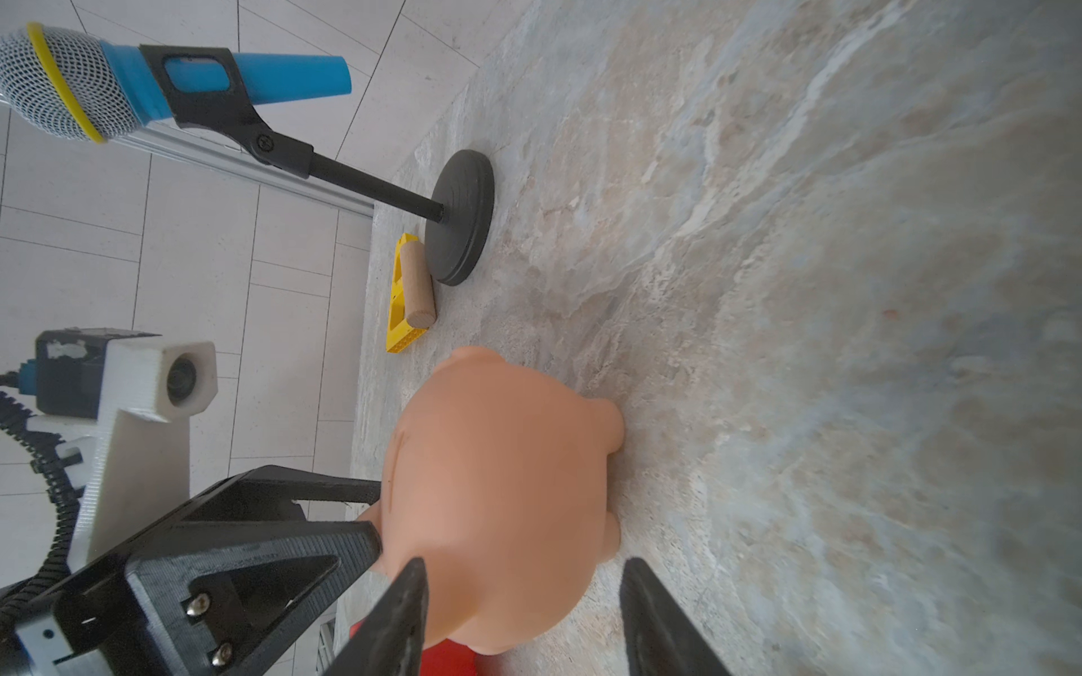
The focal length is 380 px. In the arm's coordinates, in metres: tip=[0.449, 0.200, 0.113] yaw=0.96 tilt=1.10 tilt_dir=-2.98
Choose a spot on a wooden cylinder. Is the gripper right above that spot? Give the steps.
Wooden cylinder: at (419, 286)
Going straight down, the gripper lands at: (723, 531)
Error right in the picture ≈ -0.281 m
Error up in the picture ≈ 0.185 m
Picture right, in the arm's axes = (cos(yaw), sin(yaw)) = (cos(0.96), sin(0.96)) = (0.574, 0.819)
Picture up, in the arm's axes = (-sin(yaw), cos(yaw)) = (-0.819, 0.574)
Move = error right × picture right + error up × picture up = -0.281 × (0.574, 0.819) + 0.185 × (-0.819, 0.574) = (-0.313, -0.124) m
New position = tip + move = (0.449, 0.200) + (-0.313, -0.124) = (0.136, 0.076) m
Length of the move = √((-0.313)² + (-0.124)²) = 0.337 m
Lined up (within 0.02 m)? 0.337 ≥ 0.02, so no
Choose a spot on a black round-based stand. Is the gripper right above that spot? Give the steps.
Black round-based stand: at (462, 217)
Going straight down, the gripper lands at: (723, 531)
Error right in the picture ≈ -0.191 m
Error up in the picture ≈ 0.215 m
Picture right, in the arm's axes = (cos(yaw), sin(yaw)) = (cos(0.96), sin(0.96)) = (0.574, 0.819)
Picture up, in the arm's axes = (-sin(yaw), cos(yaw)) = (-0.819, 0.574)
Move = error right × picture right + error up × picture up = -0.191 × (0.574, 0.819) + 0.215 × (-0.819, 0.574) = (-0.286, -0.033) m
New position = tip + move = (0.449, 0.200) + (-0.286, -0.033) = (0.163, 0.167) m
Length of the move = √((-0.286)² + (-0.033)²) = 0.288 m
Lined up (within 0.02 m)? 0.288 ≥ 0.02, so no
